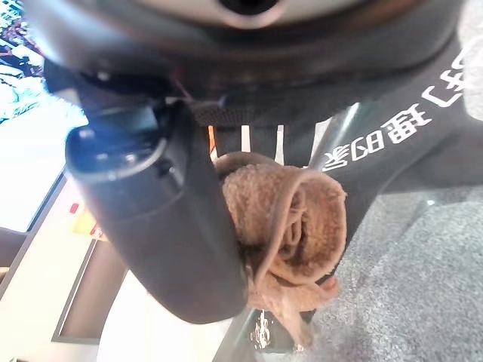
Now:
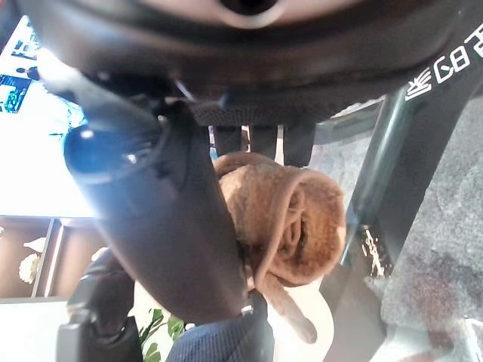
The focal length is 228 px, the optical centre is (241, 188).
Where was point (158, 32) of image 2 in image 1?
on the gripper
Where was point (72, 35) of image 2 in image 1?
on the gripper
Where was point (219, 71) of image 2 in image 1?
on the gripper
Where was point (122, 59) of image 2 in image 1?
on the gripper
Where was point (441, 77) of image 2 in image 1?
[357, 156]
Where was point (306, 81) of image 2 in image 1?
on the gripper
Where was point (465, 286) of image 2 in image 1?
out of view
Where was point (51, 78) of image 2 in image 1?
moved
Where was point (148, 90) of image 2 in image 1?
on the gripper
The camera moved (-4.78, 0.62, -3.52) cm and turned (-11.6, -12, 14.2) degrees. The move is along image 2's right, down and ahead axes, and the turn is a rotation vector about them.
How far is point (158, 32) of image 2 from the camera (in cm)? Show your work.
Match in image 1: it moves with the camera, so can't triangulate
Estimated depth ≈ 4.2 cm
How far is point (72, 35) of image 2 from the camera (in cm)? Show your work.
Match in image 1: it moves with the camera, so can't triangulate
Estimated depth ≈ 4.3 cm
